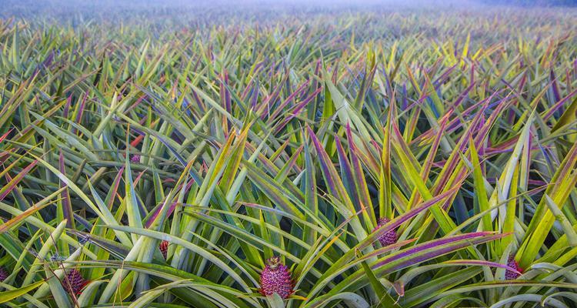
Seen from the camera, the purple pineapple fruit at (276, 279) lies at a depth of 170 centimetres.
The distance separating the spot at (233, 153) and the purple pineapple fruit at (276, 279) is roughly 49 centimetres.
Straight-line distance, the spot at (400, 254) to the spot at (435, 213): 23 centimetres.
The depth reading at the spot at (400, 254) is 170 centimetres.
